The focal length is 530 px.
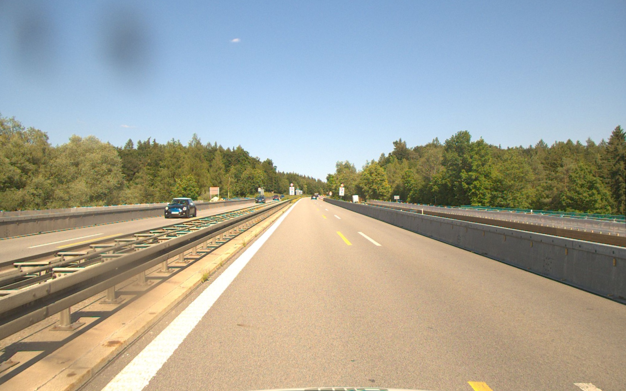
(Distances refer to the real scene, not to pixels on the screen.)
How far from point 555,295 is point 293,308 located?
4210 millimetres

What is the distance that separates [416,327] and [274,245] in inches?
362

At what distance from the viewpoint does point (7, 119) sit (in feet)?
201

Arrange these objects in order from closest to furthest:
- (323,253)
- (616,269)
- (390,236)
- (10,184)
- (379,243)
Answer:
(616,269)
(323,253)
(379,243)
(390,236)
(10,184)

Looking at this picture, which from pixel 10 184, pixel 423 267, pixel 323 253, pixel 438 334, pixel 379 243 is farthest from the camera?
pixel 10 184

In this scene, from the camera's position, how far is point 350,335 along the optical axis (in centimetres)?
574

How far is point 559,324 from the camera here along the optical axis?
6245 mm

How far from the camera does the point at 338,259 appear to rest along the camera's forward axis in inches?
483

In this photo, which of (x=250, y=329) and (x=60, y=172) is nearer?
(x=250, y=329)

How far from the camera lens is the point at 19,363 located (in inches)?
171

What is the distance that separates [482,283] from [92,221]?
23867mm

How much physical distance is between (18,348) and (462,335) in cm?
439

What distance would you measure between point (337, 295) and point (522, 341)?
2.97 meters

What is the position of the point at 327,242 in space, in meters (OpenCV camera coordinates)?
(0.30, 1.50, 16.41)

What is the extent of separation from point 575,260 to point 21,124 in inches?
2592

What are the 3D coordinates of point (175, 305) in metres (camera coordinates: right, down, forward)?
(-1.87, 1.42, 6.90)

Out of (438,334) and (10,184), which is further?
(10,184)

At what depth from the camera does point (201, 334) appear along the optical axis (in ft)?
18.6

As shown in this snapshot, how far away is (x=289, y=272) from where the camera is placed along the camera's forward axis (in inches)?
396

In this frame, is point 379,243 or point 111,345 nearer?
point 111,345

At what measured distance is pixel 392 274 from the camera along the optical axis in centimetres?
1005

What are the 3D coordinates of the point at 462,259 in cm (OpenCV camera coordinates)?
(346, 152, 1257)

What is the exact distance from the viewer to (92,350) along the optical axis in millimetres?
4720
